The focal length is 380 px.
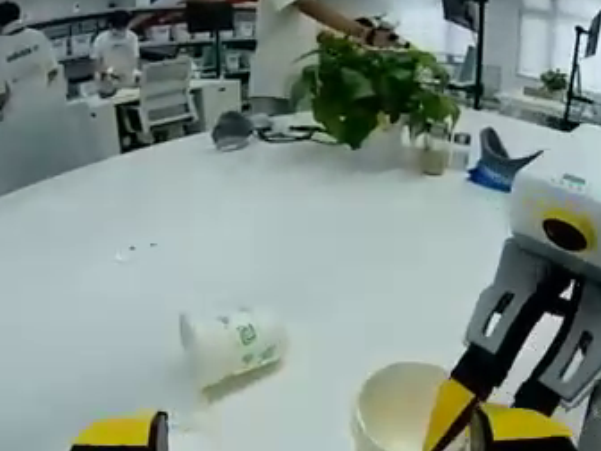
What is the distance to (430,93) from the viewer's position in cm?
76.4

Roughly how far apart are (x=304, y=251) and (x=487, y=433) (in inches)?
18.07

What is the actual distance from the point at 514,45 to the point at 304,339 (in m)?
5.818

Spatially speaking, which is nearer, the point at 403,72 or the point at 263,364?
the point at 263,364

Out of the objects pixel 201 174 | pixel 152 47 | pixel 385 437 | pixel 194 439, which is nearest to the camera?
pixel 194 439

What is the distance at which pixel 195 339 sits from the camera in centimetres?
29.2

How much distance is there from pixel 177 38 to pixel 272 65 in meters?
4.143

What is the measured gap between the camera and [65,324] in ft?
1.266

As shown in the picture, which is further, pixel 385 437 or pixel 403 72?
pixel 403 72

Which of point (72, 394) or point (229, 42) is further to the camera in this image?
point (229, 42)

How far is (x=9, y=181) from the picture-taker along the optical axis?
808 mm

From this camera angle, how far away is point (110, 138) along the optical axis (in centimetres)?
251.1

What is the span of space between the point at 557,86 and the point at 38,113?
175.35 inches

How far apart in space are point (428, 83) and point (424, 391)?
0.724 metres

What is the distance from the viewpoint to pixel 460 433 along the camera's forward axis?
0.582 ft

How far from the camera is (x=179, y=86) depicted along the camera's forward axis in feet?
9.259

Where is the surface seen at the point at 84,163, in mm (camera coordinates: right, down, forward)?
(-626, -181, 963)

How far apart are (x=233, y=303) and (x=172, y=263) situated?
133 millimetres

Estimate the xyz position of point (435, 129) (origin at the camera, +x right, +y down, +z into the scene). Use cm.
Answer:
(30.8, -22.1, 81.2)

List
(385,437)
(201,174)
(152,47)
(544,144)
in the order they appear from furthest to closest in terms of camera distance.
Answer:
(152,47) > (544,144) > (201,174) > (385,437)

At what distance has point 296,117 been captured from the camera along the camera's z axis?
140.8cm

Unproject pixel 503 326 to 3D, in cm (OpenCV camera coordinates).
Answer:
(10.7, 5.3, 17.4)

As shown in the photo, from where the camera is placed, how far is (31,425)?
0.254 meters
